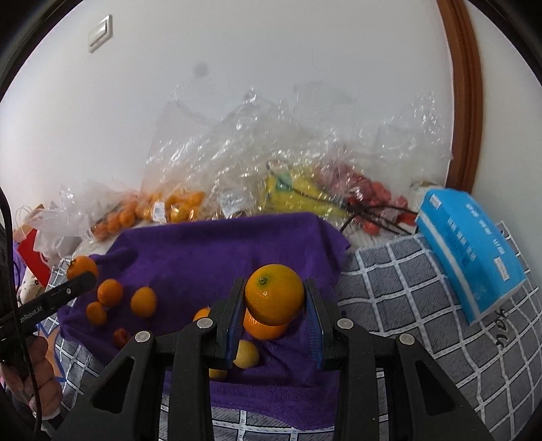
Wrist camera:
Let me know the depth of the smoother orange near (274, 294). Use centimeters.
9.5
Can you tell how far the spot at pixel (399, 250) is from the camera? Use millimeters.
214
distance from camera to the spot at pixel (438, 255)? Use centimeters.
18.5
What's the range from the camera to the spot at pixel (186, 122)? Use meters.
0.288
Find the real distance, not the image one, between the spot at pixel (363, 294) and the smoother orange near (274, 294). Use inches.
5.3
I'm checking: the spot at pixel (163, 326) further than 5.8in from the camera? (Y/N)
Y
